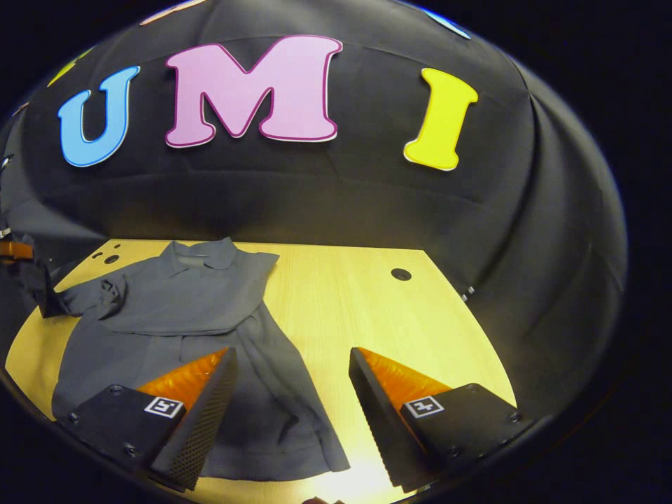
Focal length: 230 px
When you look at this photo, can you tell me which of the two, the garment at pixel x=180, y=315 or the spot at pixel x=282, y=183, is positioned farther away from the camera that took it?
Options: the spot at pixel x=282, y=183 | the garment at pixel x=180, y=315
the spot at pixel x=282, y=183
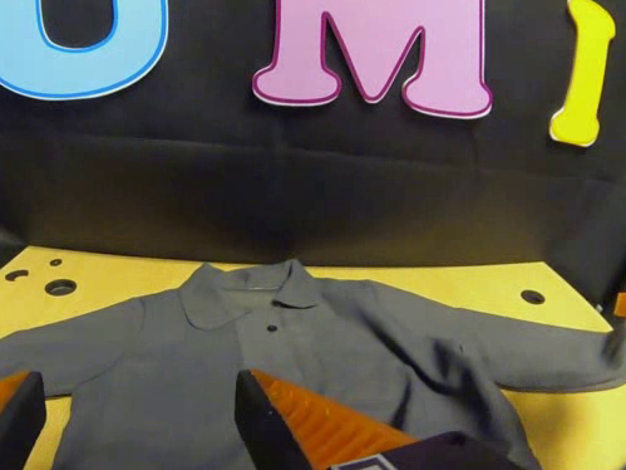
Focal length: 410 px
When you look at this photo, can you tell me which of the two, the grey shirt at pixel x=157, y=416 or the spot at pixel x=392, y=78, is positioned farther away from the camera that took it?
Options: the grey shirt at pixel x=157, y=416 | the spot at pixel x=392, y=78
the spot at pixel x=392, y=78
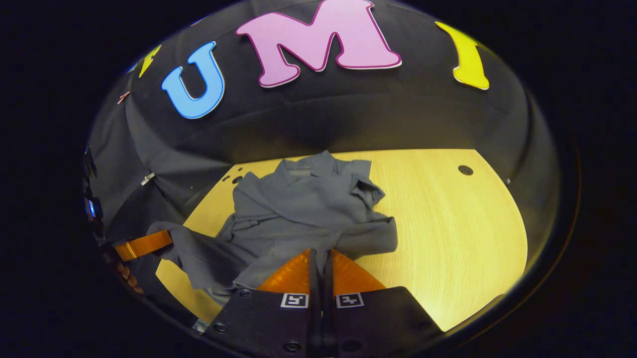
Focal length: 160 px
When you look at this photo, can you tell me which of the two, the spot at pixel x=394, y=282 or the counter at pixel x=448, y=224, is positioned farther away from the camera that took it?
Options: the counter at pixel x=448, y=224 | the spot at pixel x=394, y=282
the counter at pixel x=448, y=224
